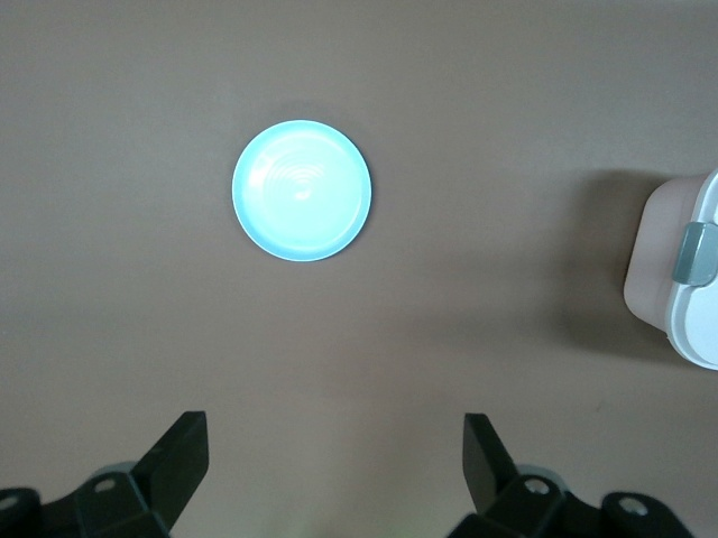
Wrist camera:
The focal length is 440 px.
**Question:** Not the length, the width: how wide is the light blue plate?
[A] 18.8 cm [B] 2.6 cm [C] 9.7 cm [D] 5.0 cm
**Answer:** A

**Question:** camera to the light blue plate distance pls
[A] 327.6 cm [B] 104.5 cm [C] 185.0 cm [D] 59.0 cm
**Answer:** D

